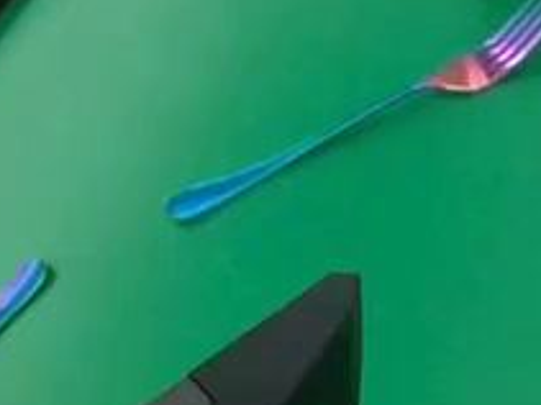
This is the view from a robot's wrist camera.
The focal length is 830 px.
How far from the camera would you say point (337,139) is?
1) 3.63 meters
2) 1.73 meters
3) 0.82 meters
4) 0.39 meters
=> 4
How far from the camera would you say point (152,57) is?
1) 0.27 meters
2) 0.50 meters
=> 2
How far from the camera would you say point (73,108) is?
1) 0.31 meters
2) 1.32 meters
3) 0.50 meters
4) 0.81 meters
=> 3
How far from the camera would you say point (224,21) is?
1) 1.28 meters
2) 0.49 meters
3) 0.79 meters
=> 2
